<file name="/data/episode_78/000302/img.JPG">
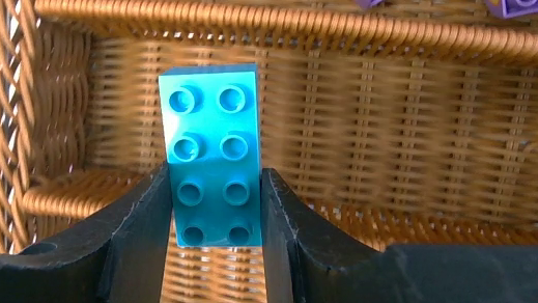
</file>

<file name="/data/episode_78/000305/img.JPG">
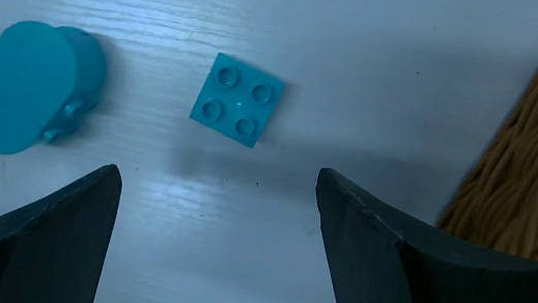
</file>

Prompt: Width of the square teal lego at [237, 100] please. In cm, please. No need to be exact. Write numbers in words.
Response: Three centimetres

